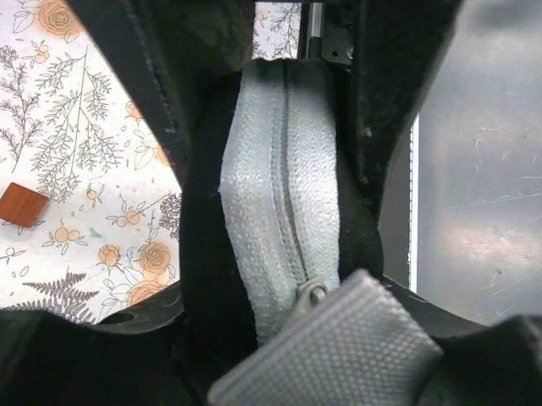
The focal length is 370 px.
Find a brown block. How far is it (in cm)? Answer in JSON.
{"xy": [21, 203], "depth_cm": 29.3}
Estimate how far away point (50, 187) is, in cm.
32.3
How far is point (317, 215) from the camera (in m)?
0.07
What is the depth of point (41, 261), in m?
0.31
